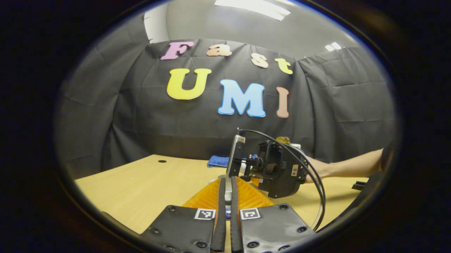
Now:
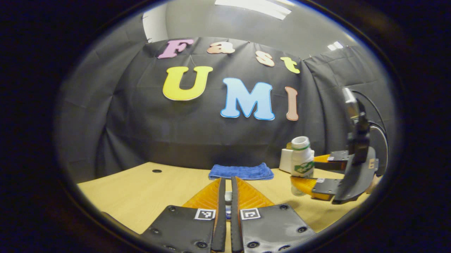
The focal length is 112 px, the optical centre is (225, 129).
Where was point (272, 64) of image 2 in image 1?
[266, 65]
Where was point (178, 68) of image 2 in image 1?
[180, 70]
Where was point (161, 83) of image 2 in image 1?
[165, 83]
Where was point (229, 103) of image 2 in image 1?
[225, 101]
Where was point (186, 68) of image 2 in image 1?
[188, 70]
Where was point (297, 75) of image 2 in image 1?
[289, 75]
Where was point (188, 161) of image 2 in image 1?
[189, 153]
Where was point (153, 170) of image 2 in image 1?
[159, 161]
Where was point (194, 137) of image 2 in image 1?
[195, 131]
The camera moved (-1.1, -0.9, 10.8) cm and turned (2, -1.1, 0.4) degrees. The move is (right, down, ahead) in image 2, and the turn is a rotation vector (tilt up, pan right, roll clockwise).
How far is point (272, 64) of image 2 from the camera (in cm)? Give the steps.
Match in image 1: (266, 65)
Lens distortion: too large to triangulate
Depth by eye ≈ 79.6 cm
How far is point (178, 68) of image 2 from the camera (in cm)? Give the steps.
Match in image 1: (180, 70)
Lens distortion: too large to triangulate
Depth by eye ≈ 68.0 cm
